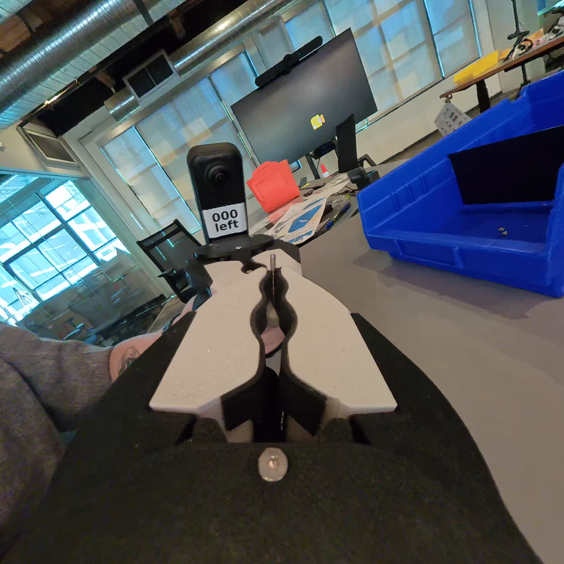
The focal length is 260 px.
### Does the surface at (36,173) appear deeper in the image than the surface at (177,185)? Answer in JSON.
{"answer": false}

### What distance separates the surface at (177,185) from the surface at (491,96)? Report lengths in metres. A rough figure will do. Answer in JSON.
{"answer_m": 6.1}

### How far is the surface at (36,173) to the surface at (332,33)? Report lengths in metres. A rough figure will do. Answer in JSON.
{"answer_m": 5.0}

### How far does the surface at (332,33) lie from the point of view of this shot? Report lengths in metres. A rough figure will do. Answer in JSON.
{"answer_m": 4.4}

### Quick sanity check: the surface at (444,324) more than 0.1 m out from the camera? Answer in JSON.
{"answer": true}

